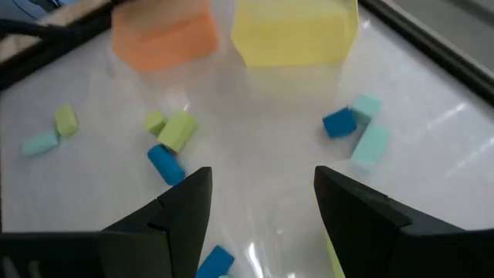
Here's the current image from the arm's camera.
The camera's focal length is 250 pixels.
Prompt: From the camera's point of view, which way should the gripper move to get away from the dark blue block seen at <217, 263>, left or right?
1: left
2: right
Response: 2: right

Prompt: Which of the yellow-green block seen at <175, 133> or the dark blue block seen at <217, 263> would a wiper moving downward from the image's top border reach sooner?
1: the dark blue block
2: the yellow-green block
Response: 2: the yellow-green block

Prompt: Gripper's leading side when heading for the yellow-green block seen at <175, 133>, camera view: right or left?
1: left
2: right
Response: 1: left

